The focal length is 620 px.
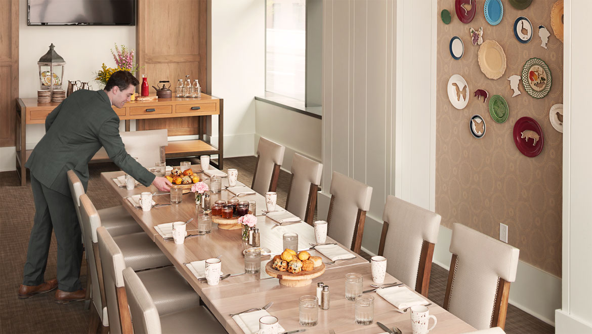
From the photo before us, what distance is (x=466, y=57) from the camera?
4.14 meters

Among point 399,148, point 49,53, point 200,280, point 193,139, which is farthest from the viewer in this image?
point 193,139

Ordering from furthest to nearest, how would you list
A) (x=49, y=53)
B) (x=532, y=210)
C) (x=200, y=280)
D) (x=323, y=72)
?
(x=49, y=53)
(x=323, y=72)
(x=532, y=210)
(x=200, y=280)

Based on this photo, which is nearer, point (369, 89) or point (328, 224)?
point (328, 224)

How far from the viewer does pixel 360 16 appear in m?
4.71

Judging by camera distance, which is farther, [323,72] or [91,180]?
[91,180]

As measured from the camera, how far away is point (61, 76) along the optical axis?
7.15m

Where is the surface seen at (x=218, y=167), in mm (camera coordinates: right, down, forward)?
(-960, 3, 7699)

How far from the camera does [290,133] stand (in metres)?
7.66

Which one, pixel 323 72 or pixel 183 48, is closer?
pixel 323 72

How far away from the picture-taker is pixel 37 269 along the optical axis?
3.97 metres

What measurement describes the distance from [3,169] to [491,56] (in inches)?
235

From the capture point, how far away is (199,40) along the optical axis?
26.7ft

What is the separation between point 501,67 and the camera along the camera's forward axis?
3.83m

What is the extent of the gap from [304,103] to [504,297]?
557 cm

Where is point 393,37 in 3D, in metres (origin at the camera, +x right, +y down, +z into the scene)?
(0.69, -0.91, 4.34)

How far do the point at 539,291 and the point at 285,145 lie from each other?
14.7 feet

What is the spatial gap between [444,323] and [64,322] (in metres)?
2.46

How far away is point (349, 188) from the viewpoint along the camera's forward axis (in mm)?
3535

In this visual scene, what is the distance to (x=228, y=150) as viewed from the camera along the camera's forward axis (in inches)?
332

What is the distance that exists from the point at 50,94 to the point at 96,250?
4690 millimetres

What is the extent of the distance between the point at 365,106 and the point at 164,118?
407 cm

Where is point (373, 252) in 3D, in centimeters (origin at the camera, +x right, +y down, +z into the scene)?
(61, 67, 486)
